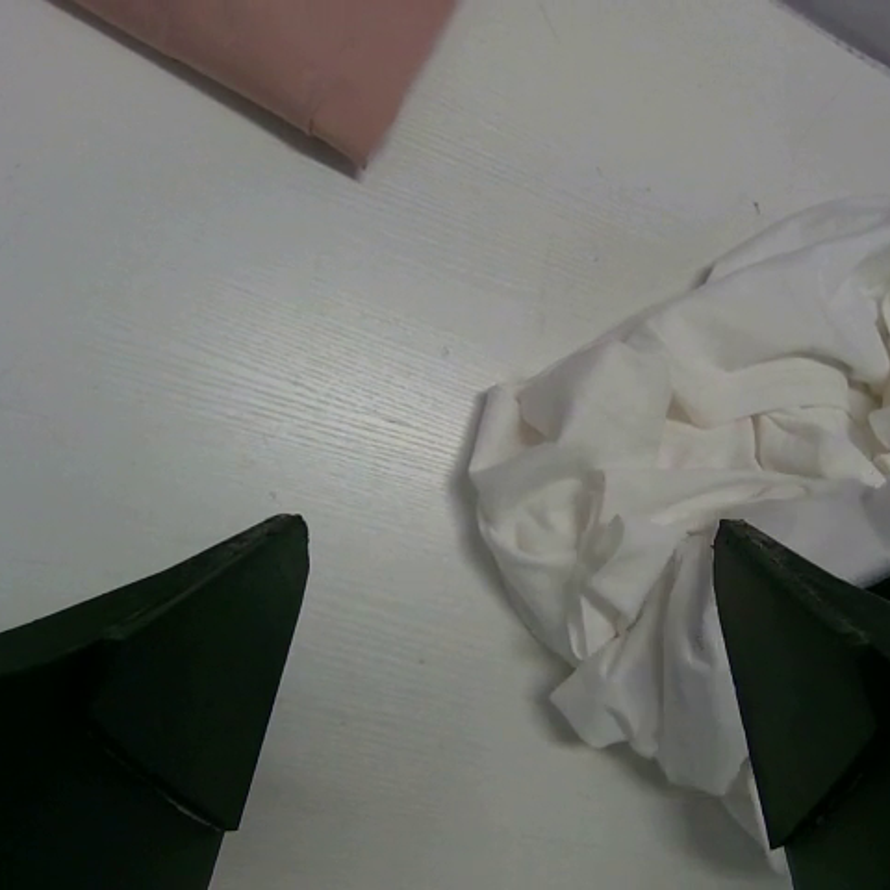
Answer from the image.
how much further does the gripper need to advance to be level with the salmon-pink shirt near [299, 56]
Approx. 31.3 centimeters.

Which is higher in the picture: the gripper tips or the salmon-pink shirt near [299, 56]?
In the picture, the salmon-pink shirt near [299, 56] appears higher than the gripper tips.

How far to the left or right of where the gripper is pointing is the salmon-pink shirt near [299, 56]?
From here, 11.8 centimeters to the left.

